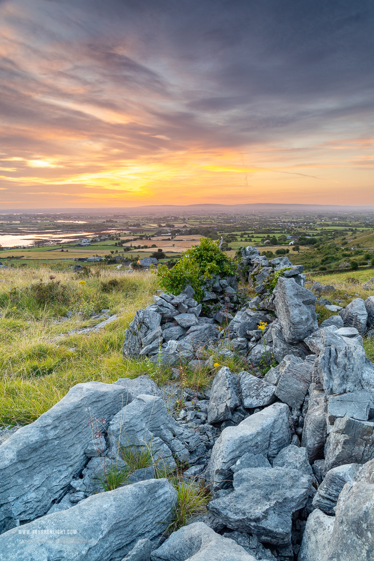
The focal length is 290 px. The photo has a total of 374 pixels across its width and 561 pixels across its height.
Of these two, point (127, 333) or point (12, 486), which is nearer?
point (12, 486)

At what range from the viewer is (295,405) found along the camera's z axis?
14.9ft

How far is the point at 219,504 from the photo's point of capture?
2988mm

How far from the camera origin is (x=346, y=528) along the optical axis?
2.02 metres

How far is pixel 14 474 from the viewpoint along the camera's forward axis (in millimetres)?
3150

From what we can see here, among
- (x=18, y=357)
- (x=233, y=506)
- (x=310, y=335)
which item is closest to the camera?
(x=233, y=506)

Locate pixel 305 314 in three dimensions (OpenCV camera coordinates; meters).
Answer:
(2.33, 0.67, 5.71)

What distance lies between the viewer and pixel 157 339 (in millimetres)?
7289

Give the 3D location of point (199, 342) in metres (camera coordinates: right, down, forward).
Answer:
(0.32, 1.59, 7.38)

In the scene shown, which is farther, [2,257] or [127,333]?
[2,257]

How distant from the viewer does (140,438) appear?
3.90 meters

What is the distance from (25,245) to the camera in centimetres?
5588

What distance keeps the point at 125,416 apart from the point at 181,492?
3.88 ft

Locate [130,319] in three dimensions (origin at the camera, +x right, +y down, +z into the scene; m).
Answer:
(-1.97, 1.34, 10.05)

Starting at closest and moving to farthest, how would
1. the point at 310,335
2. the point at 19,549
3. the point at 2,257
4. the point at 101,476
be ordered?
the point at 19,549 → the point at 101,476 → the point at 310,335 → the point at 2,257

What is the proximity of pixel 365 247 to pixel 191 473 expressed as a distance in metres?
74.9

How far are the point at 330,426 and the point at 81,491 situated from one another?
3.11 meters

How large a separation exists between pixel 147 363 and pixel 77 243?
4961 centimetres

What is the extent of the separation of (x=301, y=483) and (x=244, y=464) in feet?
2.27

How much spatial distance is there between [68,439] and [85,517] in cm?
124

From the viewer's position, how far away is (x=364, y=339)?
701 cm

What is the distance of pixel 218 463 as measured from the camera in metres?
3.62

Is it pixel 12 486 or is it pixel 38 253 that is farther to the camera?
pixel 38 253
